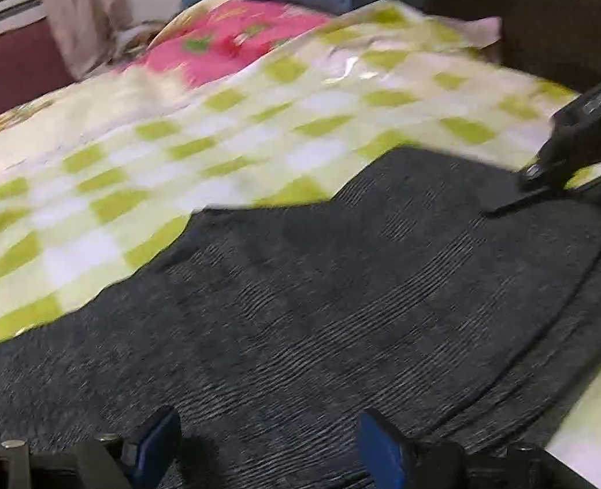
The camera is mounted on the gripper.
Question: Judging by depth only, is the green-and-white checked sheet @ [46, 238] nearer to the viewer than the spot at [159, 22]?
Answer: Yep

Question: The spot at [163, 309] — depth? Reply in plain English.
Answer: From the lens, the spot at [163, 309] is about 20.3 cm away.

